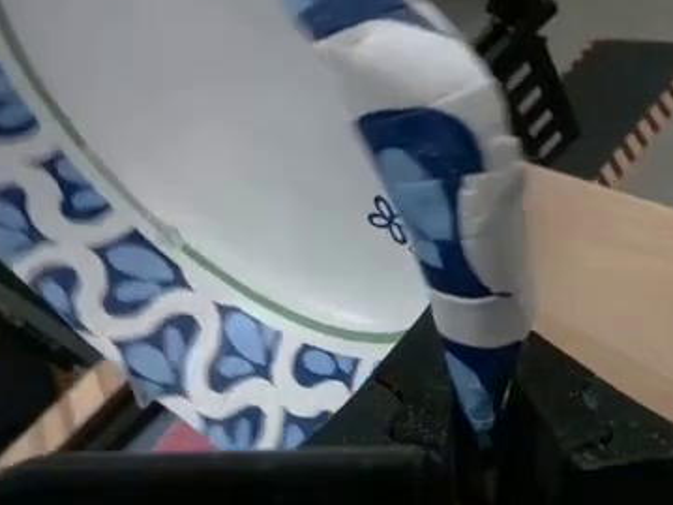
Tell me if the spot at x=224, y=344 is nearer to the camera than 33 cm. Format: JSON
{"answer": true}

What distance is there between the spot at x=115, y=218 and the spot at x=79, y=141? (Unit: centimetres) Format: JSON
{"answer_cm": 2.3}

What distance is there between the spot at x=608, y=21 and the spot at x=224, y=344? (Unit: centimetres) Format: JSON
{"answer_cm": 225.1}

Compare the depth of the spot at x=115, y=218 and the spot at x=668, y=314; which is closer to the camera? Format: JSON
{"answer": "spot at x=115, y=218"}

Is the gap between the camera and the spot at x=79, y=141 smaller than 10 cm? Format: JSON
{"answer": false}

